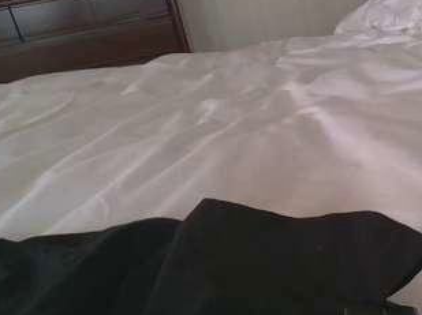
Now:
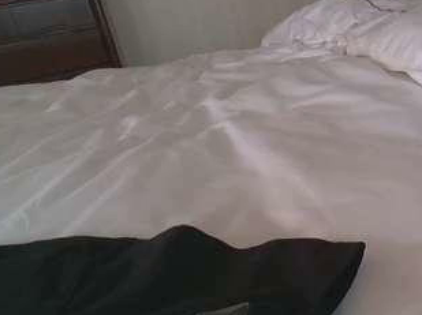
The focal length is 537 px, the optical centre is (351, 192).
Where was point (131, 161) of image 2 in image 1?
[215, 146]
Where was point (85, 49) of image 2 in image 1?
[157, 37]
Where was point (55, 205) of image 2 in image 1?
[135, 190]
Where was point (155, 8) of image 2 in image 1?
out of view
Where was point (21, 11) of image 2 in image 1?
out of view
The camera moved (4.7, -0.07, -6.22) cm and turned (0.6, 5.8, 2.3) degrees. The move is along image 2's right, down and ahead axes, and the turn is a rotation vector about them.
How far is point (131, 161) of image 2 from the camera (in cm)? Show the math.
Same point in image 1: (215, 146)
Lens distortion: small
Without the rotation = (215, 146) rotated by (-0.6, -5.8, -2.3) degrees = (154, 157)
Disparity in x = 154 - 131 = 23 px
Pixels from centre = 154 - 351 = -197 px
Depth = (focal length * move right - pixels from centre * move ahead) / disparity = (537 * 4.7 - (-197) * (-6.22)) / 23 = (2523.9 - 1225.34) / 23 = 1298.56 / 23 = 56.5 cm
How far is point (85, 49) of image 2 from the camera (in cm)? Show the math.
Same point in image 1: (157, 37)
Lens distortion: small
Without the rotation = (157, 37) rotated by (-0.6, -5.8, -2.3) degrees = (87, 46)
Disparity in y = 46 - 49 = -3 px, too small to triangulate
Estimated depth ≈ 263.4 cm
